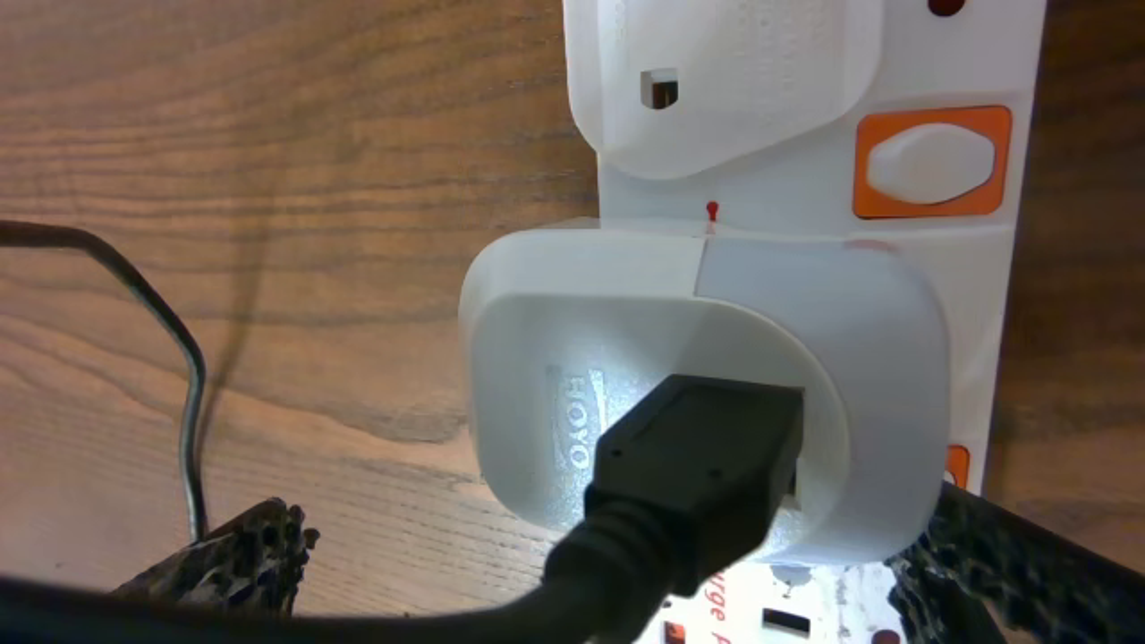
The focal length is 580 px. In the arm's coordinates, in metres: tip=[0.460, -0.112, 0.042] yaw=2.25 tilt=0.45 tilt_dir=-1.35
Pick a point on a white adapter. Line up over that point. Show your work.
White adapter: at (537, 340)
Spot straight below the gripper: (565, 532)
Offset right in the picture ~ -0.001 m
Offset up in the picture ~ 0.033 m
Picture right, in the arm's axes = (cos(yaw), sin(yaw)) = (cos(2.25), sin(2.25)) = (-0.628, 0.778)
Picture up, in the arm's axes = (-sin(yaw), cos(yaw)) = (-0.778, -0.628)
Move = offset right * picture right + offset up * picture up = -0.001 * (-0.628, 0.778) + 0.033 * (-0.778, -0.628) = (-0.025, -0.022) m
Goal = tip + move = (0.460, -0.112) + (-0.025, -0.022) = (0.435, -0.134) m
Length of the move = sqrt((-0.025)**2 + (-0.022)**2) = 0.033 m
Lined up before moving (within 0.02 m)? 0.033 >= 0.02, so no
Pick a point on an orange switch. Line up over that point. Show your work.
Orange switch: at (931, 160)
Spot straight below the gripper: (565, 532)
Offset right in the picture ~ 0.047 m
Offset up in the picture ~ 0.058 m
Picture right, in the arm's axes = (cos(yaw), sin(yaw)) = (cos(2.25), sin(2.25)) = (-0.628, 0.778)
Picture up, in the arm's axes = (-sin(yaw), cos(yaw)) = (-0.778, -0.628)
Move = offset right * picture right + offset up * picture up = 0.047 * (-0.628, 0.778) + 0.058 * (-0.778, -0.628) = (-0.075, 0.000) m
Goal = tip + move = (0.460, -0.112) + (-0.075, 0.000) = (0.385, -0.112) m
Length of the move = sqrt((-0.075)**2 + 0.000**2) = 0.075 m
Lined up before moving (within 0.02 m)? 0.075 >= 0.02, so no
